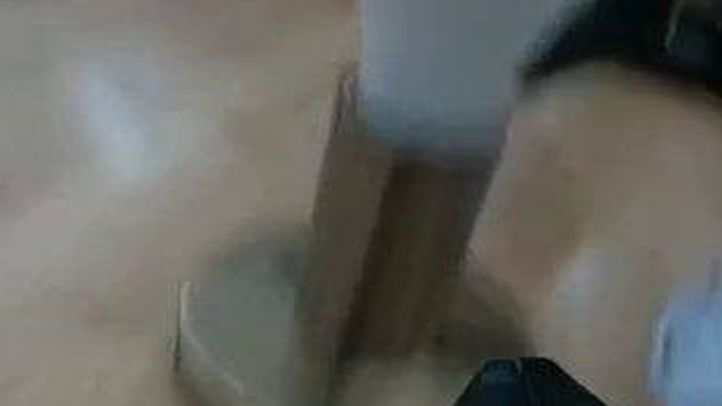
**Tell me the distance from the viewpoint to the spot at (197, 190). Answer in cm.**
28.4 cm

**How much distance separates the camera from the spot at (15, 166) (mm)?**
271 mm

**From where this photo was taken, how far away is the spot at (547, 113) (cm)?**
45.1 cm

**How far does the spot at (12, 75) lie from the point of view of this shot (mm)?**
330 mm

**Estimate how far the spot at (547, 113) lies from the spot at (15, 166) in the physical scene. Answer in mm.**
294 mm

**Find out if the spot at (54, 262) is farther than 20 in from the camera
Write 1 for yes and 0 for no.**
0

